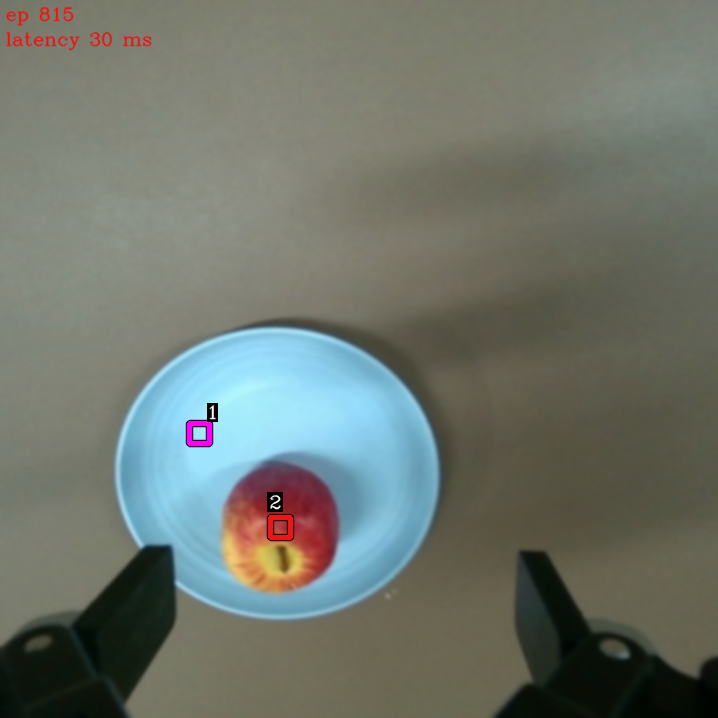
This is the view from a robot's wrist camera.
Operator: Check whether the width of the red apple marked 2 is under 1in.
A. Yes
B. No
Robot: B
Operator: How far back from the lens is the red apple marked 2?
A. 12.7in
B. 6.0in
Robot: A
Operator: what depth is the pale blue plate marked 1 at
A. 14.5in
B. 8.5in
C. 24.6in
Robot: A
